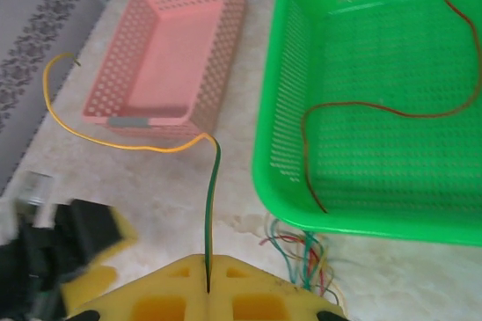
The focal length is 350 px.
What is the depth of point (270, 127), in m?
0.377
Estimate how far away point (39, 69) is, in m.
0.771
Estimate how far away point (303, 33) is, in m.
0.483
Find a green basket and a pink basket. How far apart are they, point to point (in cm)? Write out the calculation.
Green basket: at (367, 29), depth ≈ 47.5 cm
Pink basket: at (161, 81), depth ≈ 61.6 cm
Offset across the image ≈ 30.7 cm
Depth offset = 61.6 - 47.5 = 14.1 cm
Distance = sqrt(offset across the image^2 + depth offset^2) = sqrt(30.7^2 + 14.1^2) = 33.8 cm
